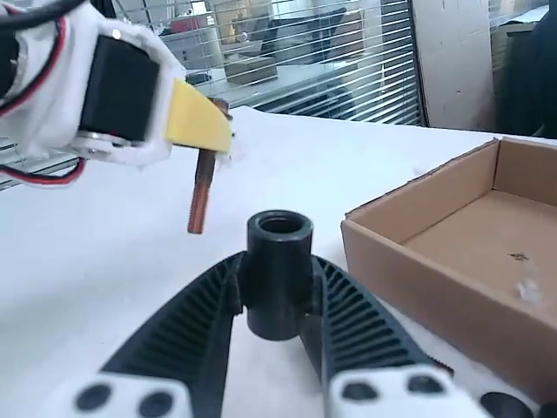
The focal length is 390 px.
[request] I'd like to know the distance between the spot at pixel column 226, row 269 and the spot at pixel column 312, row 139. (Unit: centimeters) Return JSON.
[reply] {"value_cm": 39.2}
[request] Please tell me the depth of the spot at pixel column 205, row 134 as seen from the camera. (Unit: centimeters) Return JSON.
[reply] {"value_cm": 16.7}
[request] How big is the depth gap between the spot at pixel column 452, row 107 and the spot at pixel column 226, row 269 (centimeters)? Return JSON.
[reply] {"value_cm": 116.6}
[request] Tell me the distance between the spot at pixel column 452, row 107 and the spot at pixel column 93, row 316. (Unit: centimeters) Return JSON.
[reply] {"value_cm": 129.5}
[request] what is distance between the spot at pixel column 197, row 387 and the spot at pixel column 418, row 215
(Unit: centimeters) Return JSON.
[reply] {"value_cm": 22.1}
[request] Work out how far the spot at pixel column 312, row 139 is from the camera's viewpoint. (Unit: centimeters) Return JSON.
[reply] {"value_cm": 49.0}
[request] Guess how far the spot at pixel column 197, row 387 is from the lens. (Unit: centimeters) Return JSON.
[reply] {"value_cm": 7.9}
